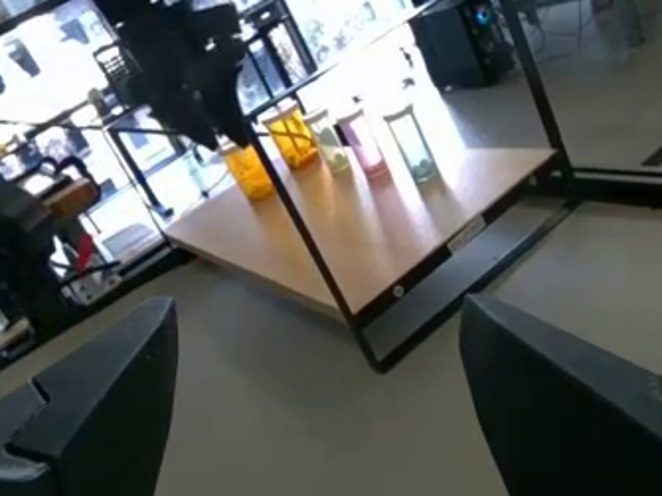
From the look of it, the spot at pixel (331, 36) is 133.6 in from the camera.
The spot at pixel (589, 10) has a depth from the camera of 128.6 in.
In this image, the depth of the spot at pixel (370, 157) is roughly 23.4 in.
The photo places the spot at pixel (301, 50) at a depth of 133.8 in.
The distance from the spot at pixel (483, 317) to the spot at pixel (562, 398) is 0.9 in.
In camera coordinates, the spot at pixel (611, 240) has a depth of 16.9 in.
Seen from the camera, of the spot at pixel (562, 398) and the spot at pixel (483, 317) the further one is the spot at pixel (483, 317).
